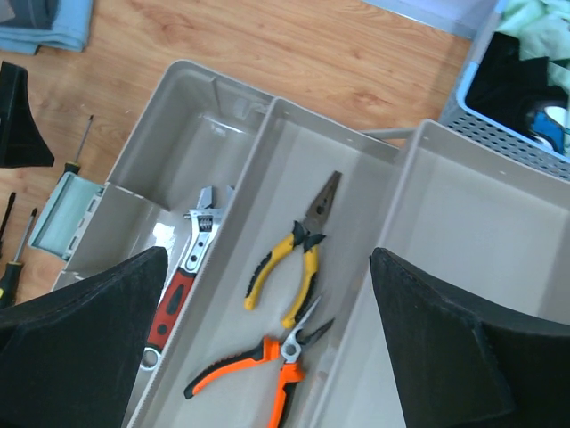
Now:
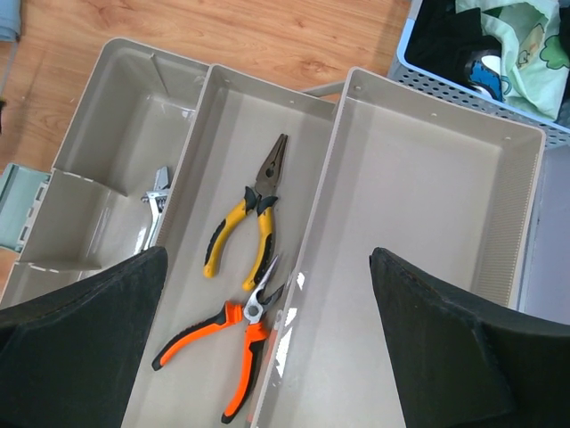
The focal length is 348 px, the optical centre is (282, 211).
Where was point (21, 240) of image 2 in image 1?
[69, 249]
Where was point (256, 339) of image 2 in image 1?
[291, 380]
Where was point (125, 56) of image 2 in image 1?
[186, 77]
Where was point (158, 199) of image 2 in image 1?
[199, 218]
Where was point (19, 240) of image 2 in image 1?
[67, 249]
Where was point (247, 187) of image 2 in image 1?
[295, 222]
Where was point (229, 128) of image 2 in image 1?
[283, 160]
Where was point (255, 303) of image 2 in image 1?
[293, 342]
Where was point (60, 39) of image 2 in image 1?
[122, 52]
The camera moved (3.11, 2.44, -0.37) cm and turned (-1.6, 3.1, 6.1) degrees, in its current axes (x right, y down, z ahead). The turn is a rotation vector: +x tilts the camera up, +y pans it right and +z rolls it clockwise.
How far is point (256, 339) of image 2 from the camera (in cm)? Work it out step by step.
In image 1: (291, 380)
Lens distortion: small
With the camera's turn undone = (291, 380) rotated by (1.6, -3.1, -6.1) degrees = (289, 367)
Shift in x = 289 - 256 = 33 px
Pixels from centre = 289 - 282 = 7 px
Depth = (focal length * move right - pixels from centre * move ahead) / shift = (348 * 3.11 - 7 * (-0.37)) / 33 = (1082.28 - (-2.59)) / 33 = 1084.87 / 33 = 32.9 cm
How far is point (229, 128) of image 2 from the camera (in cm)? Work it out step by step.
In image 1: (283, 160)
Lens distortion: small
With the camera's turn undone = (283, 160) rotated by (1.6, -3.1, -6.1) degrees = (258, 151)
Shift in x = 258 - 229 = 29 px
Pixels from centre = 258 - 282 = -24 px
Depth = (focal length * move right - pixels from centre * move ahead) / shift = (348 * 3.11 - (-24) * (-0.37)) / 29 = (1082.28 - 8.88) / 29 = 1073.4 / 29 = 37.0 cm
